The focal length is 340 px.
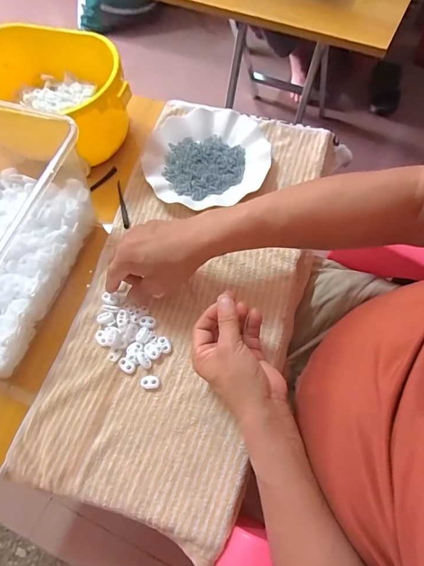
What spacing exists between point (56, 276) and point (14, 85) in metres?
0.35

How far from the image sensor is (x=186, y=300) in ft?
1.44

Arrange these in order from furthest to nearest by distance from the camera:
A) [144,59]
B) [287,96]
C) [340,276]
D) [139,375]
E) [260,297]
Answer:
[144,59]
[287,96]
[340,276]
[260,297]
[139,375]

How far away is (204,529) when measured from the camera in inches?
12.48

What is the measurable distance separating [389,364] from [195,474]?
23.1 centimetres

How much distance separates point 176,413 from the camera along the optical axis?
0.38 meters

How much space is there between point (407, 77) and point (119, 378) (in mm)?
1694

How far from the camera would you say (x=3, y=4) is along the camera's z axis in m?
1.95

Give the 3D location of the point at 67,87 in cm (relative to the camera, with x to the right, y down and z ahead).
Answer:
(-22.1, -28.8, 59.1)

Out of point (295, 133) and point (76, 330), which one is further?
point (295, 133)

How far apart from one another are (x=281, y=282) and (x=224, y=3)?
2.098 ft

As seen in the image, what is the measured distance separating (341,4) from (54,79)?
54.9cm

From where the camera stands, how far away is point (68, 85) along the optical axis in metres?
0.59

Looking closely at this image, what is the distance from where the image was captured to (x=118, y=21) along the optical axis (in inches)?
64.23

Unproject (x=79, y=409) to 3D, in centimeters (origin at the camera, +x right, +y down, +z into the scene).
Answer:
(-15.8, 15.4, 39.0)

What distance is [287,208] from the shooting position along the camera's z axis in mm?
377

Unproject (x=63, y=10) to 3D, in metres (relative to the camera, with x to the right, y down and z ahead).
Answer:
(-0.720, -1.286, 1.950)

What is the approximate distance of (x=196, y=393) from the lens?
39.0 centimetres

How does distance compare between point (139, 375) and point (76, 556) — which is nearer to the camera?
point (139, 375)

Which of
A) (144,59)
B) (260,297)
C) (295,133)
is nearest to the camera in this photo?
(260,297)

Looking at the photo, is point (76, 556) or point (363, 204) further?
point (76, 556)

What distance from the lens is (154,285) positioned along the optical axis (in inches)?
16.03

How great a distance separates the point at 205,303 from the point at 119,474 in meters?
0.23
